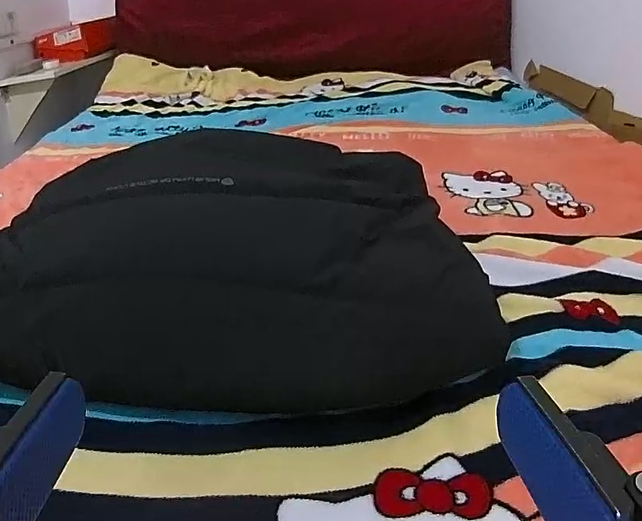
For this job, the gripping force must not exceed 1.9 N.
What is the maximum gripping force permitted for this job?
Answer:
1.9 N
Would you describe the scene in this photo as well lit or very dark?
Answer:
Well lit
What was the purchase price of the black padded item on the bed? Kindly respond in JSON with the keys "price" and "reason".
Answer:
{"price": null, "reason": "The price cannot be determined from the photo."}
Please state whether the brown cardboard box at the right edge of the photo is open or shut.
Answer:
Open
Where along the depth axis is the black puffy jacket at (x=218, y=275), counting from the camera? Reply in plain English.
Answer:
The black puffy jacket at (x=218, y=275) lies at roughly 13.4 inches from the camera.
